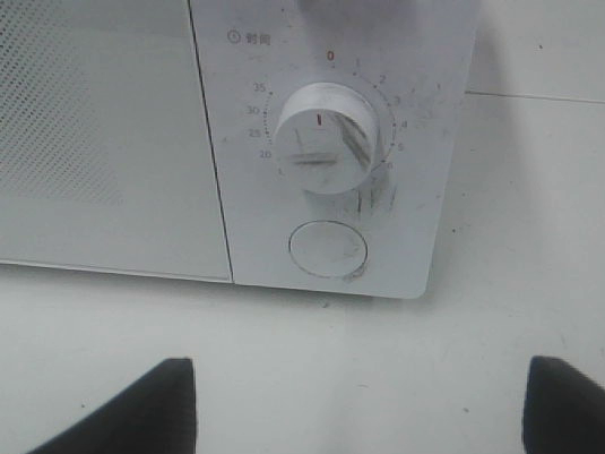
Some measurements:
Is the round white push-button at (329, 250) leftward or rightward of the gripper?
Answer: left
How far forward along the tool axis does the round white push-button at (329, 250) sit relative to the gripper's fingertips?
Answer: 13.7cm
